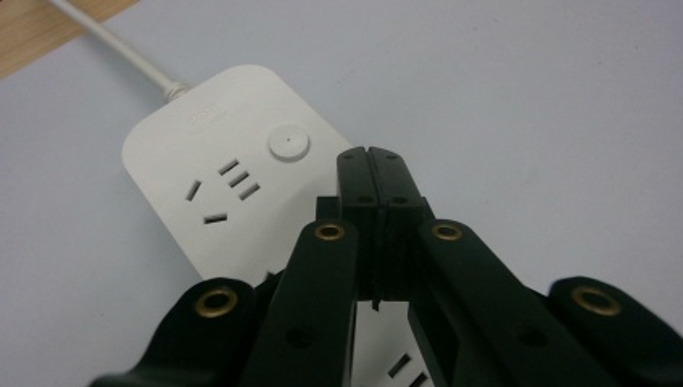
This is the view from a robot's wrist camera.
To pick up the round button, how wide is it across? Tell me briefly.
Probably around 14 mm.
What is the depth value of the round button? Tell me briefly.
It's about 126 mm away.
